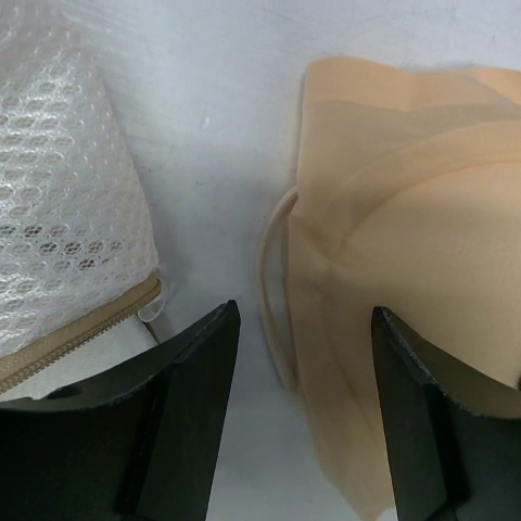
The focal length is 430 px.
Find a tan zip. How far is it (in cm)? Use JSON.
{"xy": [36, 357], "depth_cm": 9.5}
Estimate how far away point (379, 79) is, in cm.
16.2
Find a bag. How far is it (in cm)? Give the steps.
Location: (480, 203)
Edges: (345, 59), (520, 374)
Apparent size = √((520 − 345)² + (374 − 59)²) = 360 px
Physical size ≈ 13.7 cm
Distance from the camera = focal length × physical size ÷ apparent size = 430 × 13.7 ÷ 360 = 16.4 cm
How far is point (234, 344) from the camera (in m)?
0.146
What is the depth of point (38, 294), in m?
0.096
